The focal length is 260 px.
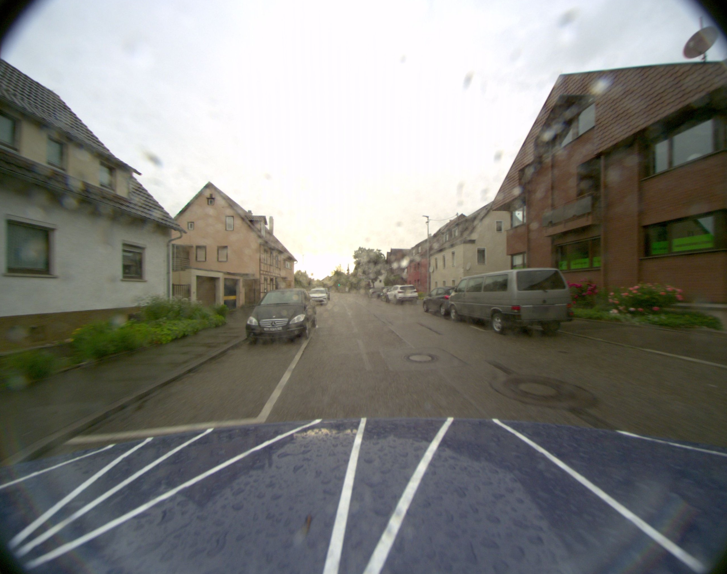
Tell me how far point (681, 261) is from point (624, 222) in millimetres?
2337

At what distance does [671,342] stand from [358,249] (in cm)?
5080

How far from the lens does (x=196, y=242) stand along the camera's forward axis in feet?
74.4

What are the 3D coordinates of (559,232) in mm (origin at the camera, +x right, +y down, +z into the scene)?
(9103, -2536, 11871)

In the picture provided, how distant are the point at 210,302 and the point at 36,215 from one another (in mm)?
8909

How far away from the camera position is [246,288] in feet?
75.0

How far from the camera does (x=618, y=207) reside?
387 inches

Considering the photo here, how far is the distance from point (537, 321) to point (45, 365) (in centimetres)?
1048

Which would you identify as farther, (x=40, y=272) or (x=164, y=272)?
(x=164, y=272)

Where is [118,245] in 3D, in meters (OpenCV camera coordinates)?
(-8.39, -1.41, 8.83)

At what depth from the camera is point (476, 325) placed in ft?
33.7

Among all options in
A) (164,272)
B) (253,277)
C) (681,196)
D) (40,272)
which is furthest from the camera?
(253,277)

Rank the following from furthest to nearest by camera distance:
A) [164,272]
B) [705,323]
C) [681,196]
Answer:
1. [164,272]
2. [681,196]
3. [705,323]

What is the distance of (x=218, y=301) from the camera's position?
15.6 m

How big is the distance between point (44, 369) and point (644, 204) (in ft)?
54.1

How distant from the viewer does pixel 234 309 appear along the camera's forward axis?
18.2 metres

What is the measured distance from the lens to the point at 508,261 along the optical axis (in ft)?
75.0

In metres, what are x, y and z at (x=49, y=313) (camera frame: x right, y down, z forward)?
(-8.36, 0.72, 6.86)

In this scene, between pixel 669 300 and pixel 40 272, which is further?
pixel 669 300

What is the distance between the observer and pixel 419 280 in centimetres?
3715

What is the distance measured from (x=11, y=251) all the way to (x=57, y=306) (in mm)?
1630

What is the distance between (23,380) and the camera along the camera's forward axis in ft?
13.8

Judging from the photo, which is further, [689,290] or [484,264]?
[484,264]
